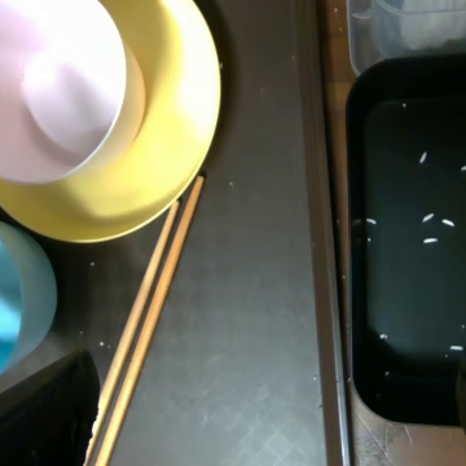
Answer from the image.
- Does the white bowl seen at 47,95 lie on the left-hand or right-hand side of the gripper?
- Measured against the claw, the white bowl seen at 47,95 lies left.
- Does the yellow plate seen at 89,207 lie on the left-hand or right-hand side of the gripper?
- Measured against the claw, the yellow plate seen at 89,207 lies left.
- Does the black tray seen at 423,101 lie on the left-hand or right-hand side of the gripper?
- Measured against the claw, the black tray seen at 423,101 lies right.
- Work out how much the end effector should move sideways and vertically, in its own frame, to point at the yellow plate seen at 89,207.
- Aligning the claw with the yellow plate seen at 89,207 in the end effector's frame takes 0.12 metres to the left and 0.03 metres down.
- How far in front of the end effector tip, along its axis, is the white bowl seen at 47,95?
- Along where the gripper points, the separation between its tips and the white bowl seen at 47,95 is 0.23 metres.
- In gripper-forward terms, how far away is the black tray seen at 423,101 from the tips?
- Along where the gripper points, the separation between its tips and the black tray seen at 423,101 is 0.18 metres.
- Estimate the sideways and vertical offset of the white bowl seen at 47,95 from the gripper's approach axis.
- In gripper coordinates, pointing the fingers straight at the white bowl seen at 47,95 calls for a shift of 0.15 metres to the left and 0.04 metres up.
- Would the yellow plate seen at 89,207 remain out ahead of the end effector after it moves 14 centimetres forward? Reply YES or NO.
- YES.
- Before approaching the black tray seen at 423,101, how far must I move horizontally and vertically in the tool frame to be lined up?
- Aligning the claw with the black tray seen at 423,101 in the gripper's frame takes 0.09 metres to the right and 0.04 metres up.
